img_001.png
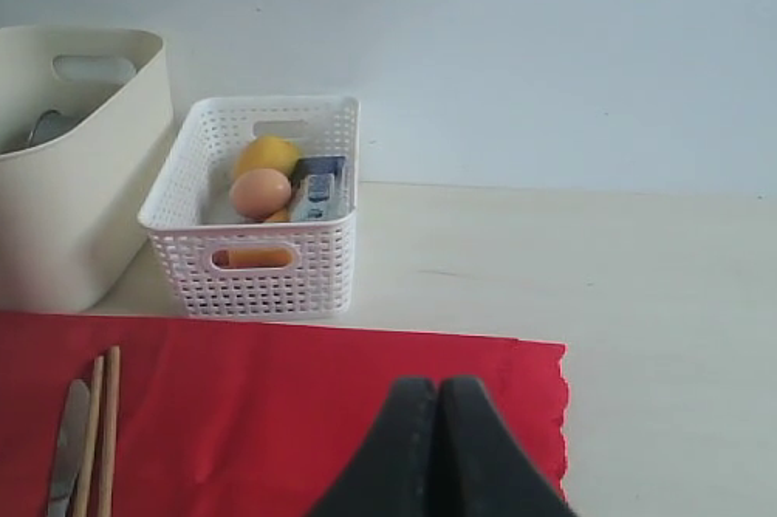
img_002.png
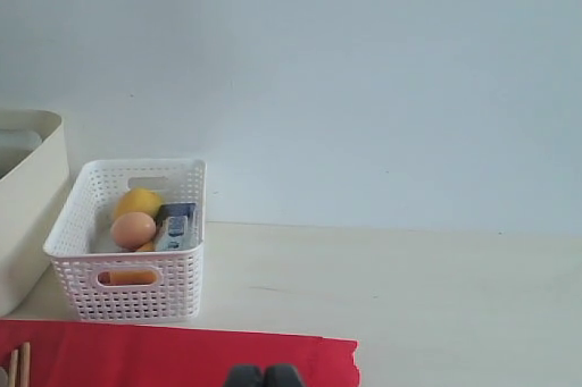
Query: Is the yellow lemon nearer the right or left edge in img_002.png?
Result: Left
